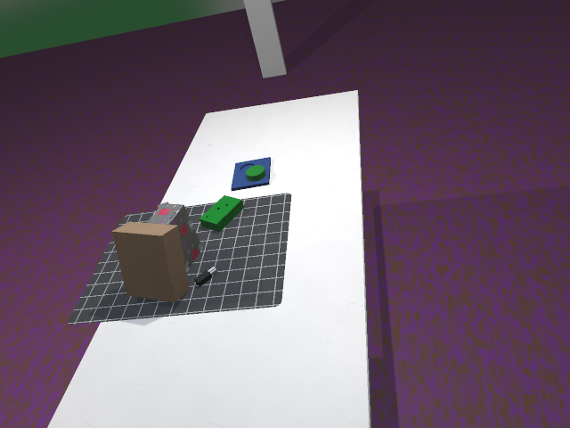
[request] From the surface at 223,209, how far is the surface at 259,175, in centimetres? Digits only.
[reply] 14
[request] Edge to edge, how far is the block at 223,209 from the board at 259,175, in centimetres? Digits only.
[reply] 5
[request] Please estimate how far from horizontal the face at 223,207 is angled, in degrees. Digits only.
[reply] 0
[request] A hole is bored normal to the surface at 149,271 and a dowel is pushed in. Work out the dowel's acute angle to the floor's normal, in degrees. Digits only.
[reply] 71
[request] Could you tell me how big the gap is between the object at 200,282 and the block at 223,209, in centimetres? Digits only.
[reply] 12
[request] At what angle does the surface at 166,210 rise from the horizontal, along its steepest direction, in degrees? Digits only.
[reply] 0
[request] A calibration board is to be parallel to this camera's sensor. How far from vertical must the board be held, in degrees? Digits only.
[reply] 37
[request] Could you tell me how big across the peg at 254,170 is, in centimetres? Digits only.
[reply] 5
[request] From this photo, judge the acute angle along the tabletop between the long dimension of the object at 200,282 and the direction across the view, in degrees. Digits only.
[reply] 43
